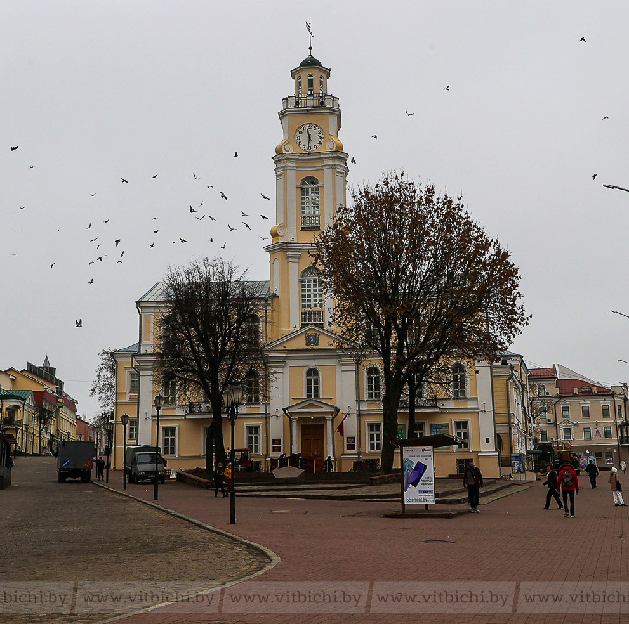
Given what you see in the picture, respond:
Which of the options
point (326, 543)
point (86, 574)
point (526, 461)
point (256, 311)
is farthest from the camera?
point (526, 461)

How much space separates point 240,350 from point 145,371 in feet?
42.9

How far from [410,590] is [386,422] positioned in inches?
1066

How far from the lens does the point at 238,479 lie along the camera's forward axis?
40781 millimetres

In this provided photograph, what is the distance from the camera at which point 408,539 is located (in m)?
16.5

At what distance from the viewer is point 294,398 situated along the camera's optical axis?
5412 centimetres

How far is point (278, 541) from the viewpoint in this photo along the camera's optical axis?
1612 centimetres

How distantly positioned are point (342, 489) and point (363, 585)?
83.3 ft

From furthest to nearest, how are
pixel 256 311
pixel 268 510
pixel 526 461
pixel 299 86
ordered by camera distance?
pixel 526 461, pixel 299 86, pixel 256 311, pixel 268 510

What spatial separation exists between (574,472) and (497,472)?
96.8 feet

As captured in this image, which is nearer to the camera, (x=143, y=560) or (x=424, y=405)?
(x=143, y=560)

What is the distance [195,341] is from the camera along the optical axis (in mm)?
47281

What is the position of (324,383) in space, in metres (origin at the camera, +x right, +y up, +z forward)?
(0.66, -4.93, 54.31)

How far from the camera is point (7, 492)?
37906mm

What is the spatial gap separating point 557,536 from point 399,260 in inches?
792

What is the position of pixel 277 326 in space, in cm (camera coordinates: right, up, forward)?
(-269, -109, 5741)

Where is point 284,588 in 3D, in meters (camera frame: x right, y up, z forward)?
(-0.39, -3.60, 10.23)

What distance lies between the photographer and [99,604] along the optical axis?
939 centimetres

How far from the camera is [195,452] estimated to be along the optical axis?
55656mm

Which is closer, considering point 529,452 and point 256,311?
point 256,311

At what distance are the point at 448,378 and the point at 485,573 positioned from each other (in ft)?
123

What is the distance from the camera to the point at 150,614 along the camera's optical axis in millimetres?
8680
